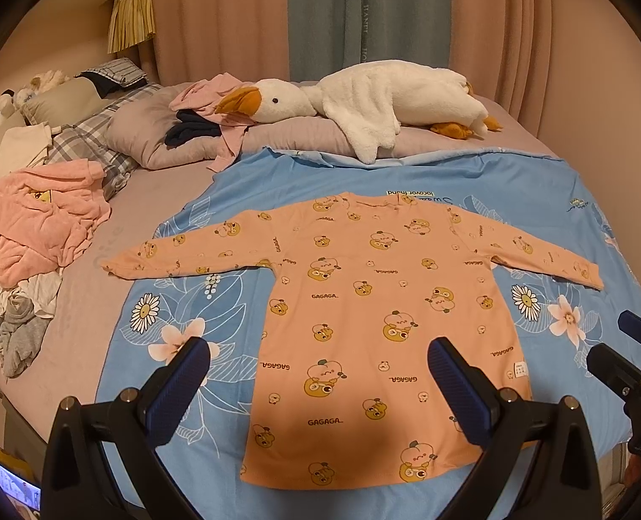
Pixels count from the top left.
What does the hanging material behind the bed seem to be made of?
It seems to be made of fabric.

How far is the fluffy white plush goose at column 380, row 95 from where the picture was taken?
The range from the camera to the fluffy white plush goose at column 380, row 95 is 54.4 centimetres.

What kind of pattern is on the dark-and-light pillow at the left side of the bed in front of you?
A plaid check

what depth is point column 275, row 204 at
Judging by eye, point column 275, row 204 is 49.5 centimetres from the camera.

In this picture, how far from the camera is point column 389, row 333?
From where the picture was taken, point column 389, row 333 is about 30.5 centimetres away.

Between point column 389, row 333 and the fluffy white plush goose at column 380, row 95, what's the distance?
A straight line from point column 389, row 333 to the fluffy white plush goose at column 380, row 95 would be 56.1 centimetres long.

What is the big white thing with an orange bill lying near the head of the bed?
A plush goose

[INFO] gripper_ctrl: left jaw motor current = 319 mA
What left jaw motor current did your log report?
319 mA

